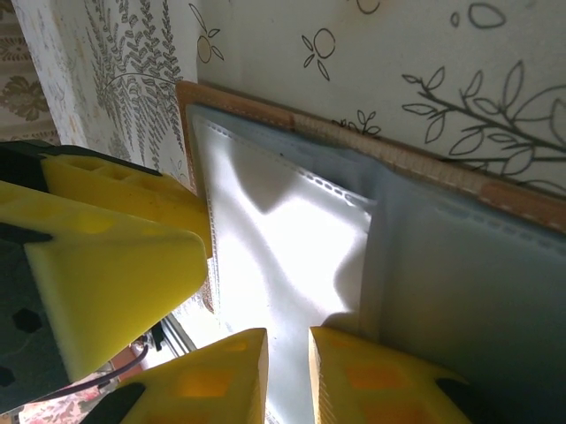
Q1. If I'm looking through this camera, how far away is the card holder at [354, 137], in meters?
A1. 0.07 m

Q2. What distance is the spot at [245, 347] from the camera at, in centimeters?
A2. 8 cm

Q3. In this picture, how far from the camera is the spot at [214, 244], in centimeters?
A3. 13 cm

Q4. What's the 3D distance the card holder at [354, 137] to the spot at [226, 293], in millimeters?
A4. 97 mm

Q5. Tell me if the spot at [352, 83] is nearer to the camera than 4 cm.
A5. no

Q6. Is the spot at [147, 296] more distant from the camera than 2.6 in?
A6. yes

